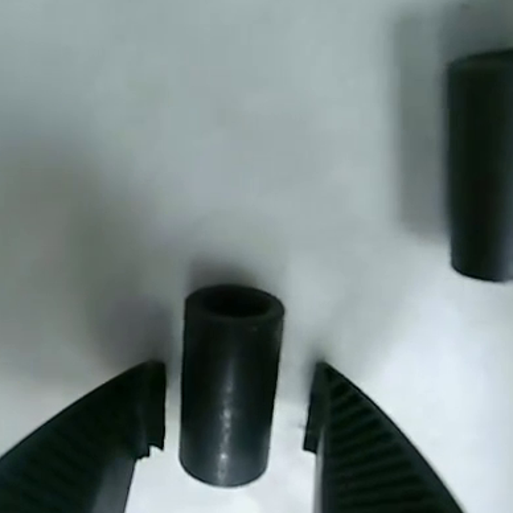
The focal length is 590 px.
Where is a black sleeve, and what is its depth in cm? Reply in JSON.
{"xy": [229, 385], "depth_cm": 12.5}
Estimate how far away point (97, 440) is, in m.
0.108
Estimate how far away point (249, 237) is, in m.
0.137
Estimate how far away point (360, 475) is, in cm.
9.8
